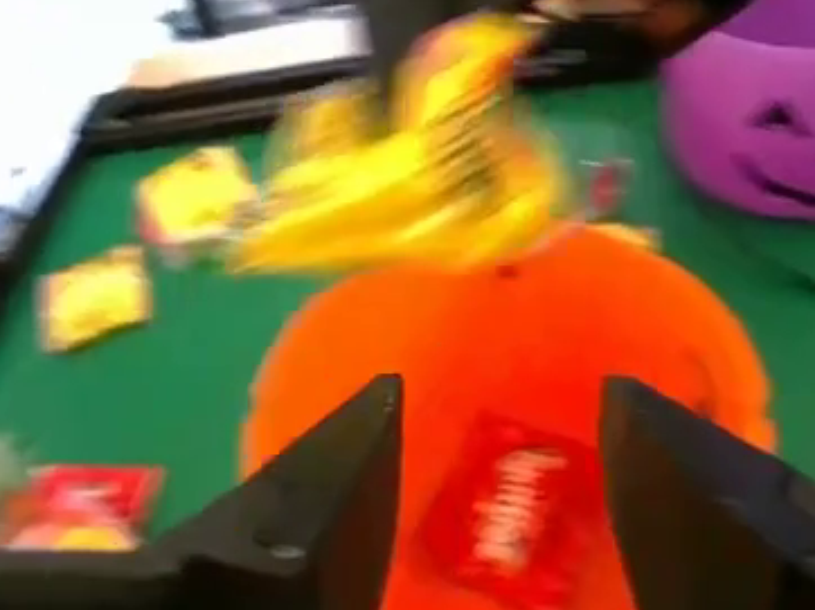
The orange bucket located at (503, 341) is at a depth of thirty-five centimetres.
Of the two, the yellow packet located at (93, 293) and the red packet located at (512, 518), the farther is the yellow packet.
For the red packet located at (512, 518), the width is seven centimetres.
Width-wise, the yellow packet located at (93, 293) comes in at eight centimetres.
